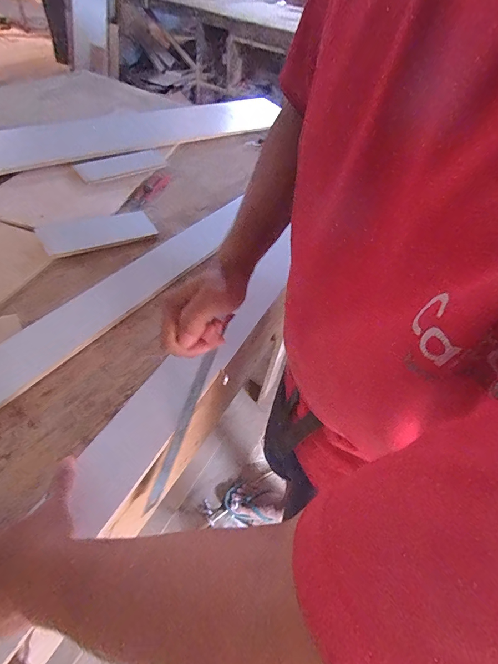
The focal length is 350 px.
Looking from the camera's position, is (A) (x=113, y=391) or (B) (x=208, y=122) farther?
(B) (x=208, y=122)

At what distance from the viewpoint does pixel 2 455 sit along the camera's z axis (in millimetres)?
427

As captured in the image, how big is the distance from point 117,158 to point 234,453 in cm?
97.9

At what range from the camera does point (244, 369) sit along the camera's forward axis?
75.5cm

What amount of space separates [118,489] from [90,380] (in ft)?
0.568

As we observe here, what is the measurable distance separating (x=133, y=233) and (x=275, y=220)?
0.407 m

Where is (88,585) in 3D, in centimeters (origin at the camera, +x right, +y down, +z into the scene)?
(-11.1, 17.5, 24.2)

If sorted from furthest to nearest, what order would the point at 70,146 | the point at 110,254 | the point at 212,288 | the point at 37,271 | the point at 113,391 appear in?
the point at 70,146 → the point at 110,254 → the point at 37,271 → the point at 113,391 → the point at 212,288

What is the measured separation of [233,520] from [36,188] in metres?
1.054

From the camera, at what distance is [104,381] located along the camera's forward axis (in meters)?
0.510

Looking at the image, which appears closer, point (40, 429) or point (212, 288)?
point (212, 288)

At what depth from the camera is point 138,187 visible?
2.688ft

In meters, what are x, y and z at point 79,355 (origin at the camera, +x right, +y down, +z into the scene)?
(-0.257, 0.035, 0.526)

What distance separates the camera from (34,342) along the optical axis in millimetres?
539

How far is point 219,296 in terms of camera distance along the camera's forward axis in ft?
1.175

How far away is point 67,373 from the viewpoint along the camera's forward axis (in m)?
0.506

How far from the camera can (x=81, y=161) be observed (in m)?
0.845

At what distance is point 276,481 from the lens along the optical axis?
1.194 meters

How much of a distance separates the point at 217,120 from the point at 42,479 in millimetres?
1398

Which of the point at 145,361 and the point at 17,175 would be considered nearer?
the point at 145,361

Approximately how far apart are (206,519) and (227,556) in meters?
0.985

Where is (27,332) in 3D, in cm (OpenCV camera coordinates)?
(-33.0, 0.0, 51.9)

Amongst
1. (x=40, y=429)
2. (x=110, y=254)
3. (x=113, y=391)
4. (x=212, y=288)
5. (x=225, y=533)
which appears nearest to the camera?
(x=225, y=533)
